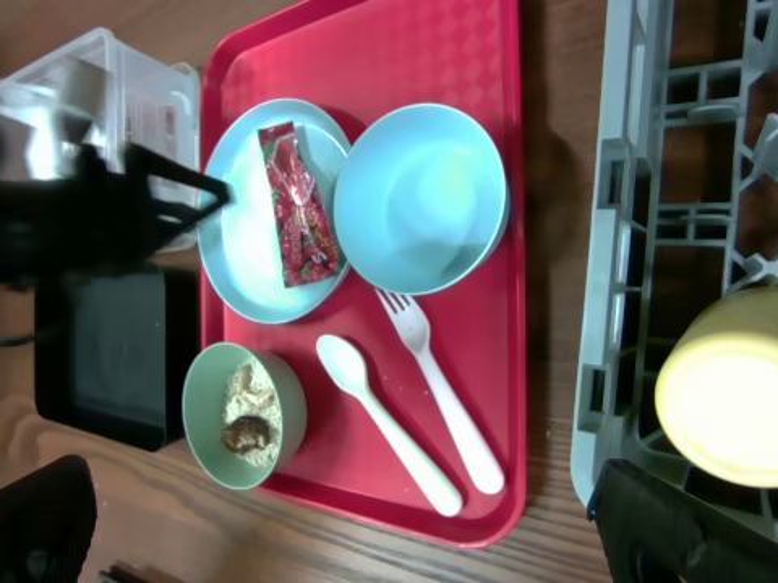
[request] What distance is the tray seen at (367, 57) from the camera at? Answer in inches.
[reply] 15.9
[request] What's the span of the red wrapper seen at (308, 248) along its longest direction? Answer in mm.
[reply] 132
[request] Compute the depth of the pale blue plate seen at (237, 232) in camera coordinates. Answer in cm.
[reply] 48.3
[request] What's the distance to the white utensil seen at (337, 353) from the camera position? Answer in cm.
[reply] 40.5
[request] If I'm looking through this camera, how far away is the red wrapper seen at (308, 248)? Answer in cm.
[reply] 42.4
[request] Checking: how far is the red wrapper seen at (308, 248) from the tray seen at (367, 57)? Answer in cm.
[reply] 15.4
